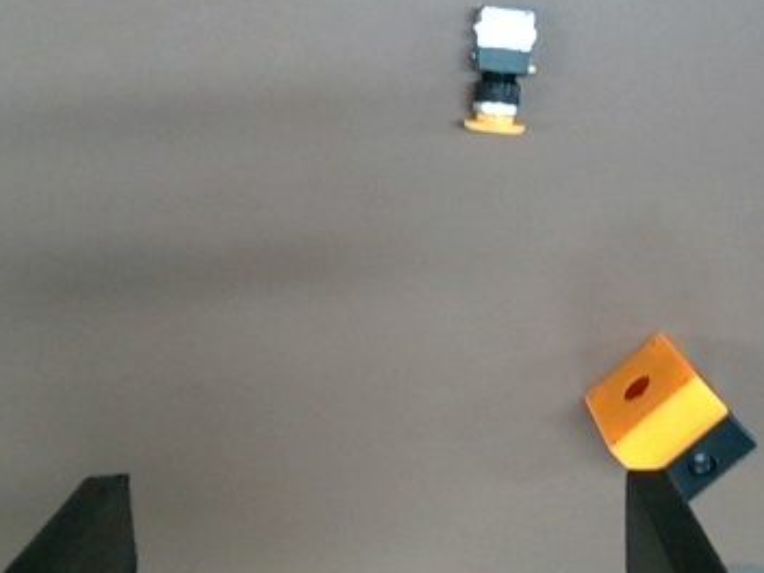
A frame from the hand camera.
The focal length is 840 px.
> Compute the displacement from the fingertips to the button located at [495, 72] in the end-effector frame.
0.052 m to the right, 0.085 m up, 0.373 m forward
> left or right for the orange block located at [658, 402]
Right
> How far ahead along the tool axis is the orange block located at [658, 402] from the TCP?
About 0.349 m
